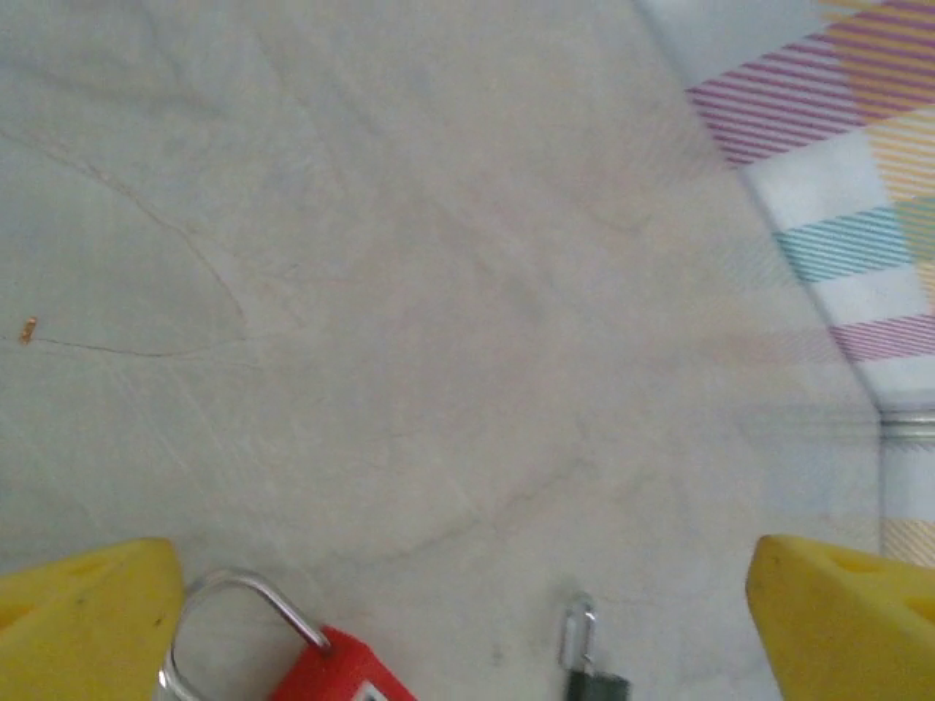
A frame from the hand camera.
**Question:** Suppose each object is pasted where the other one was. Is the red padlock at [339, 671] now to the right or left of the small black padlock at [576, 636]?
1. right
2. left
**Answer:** 1

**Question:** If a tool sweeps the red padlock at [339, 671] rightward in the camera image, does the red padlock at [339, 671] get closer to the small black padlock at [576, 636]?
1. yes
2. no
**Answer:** 1

